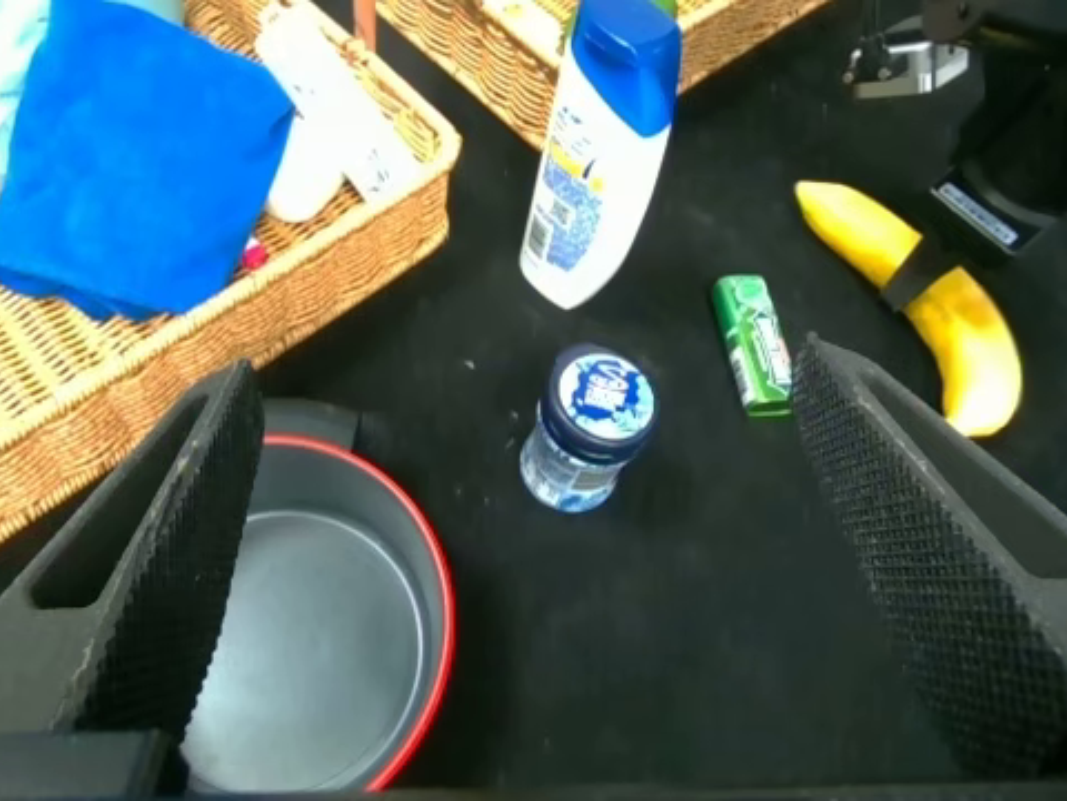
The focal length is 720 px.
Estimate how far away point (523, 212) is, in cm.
44.3
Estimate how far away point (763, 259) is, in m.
0.44
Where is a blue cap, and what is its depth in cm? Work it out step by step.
Position in the image: (627, 32)
Endpoints: (581, 67), (679, 67)
Span in the image = 679 − 581 = 98 px
Real span ≈ 3.9 cm
Depth = focal length × real span / span in the image = 720 × 3.9 / 98 = 28.7 cm
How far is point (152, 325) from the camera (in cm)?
37.4
